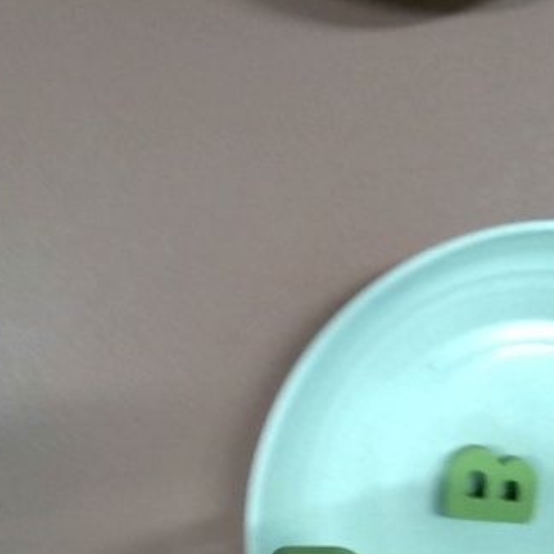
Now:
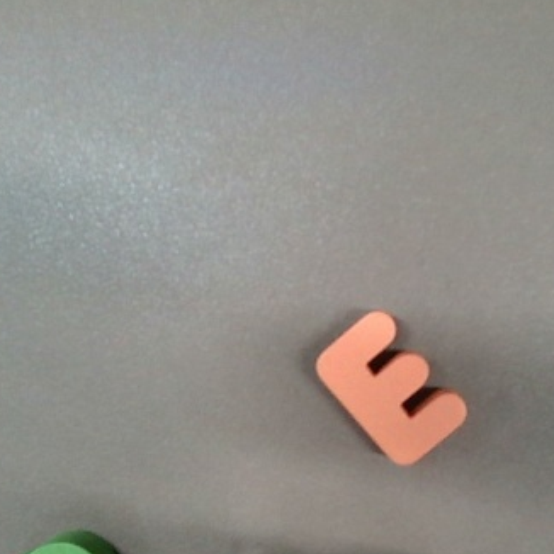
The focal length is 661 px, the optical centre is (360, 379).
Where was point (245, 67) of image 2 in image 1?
out of view
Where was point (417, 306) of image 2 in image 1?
out of view
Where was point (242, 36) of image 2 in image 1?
out of view
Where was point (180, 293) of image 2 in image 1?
out of view
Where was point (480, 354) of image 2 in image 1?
out of view
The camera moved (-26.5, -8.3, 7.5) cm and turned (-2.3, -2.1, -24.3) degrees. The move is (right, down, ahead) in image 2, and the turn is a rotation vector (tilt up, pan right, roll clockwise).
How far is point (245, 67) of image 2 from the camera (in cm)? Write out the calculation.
In image 1: out of view, so can't triangulate
Estimated depth ≈ 14.3 cm
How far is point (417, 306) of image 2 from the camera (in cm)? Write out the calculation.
In image 1: out of view, so can't triangulate
Estimated depth ≈ 14.8 cm
